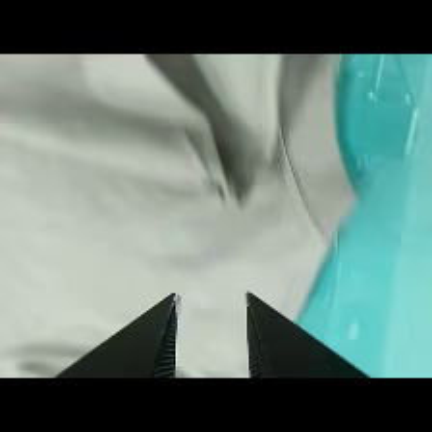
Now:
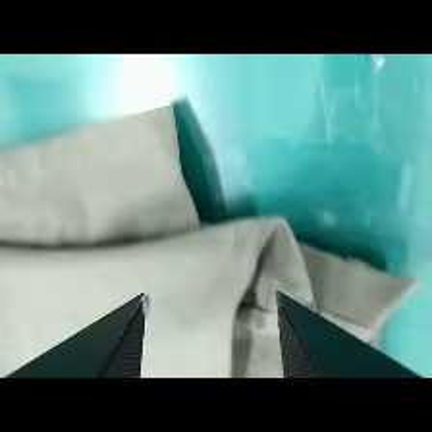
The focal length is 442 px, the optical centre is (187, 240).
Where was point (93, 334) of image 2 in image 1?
on the gripper
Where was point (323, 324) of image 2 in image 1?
on the gripper
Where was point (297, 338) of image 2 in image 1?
on the gripper
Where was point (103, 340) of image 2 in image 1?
on the gripper
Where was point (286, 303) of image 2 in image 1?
on the gripper
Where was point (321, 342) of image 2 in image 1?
on the gripper
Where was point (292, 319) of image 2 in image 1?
on the gripper
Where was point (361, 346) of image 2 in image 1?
on the gripper
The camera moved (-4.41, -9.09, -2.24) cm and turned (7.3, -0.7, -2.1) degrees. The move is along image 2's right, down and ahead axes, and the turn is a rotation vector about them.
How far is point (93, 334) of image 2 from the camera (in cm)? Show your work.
In image 1: it moves with the camera, so can't triangulate
Depth by eye: about 12.9 cm
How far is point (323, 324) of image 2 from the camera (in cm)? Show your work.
In image 1: it moves with the camera, so can't triangulate
Depth by eye: about 13.3 cm
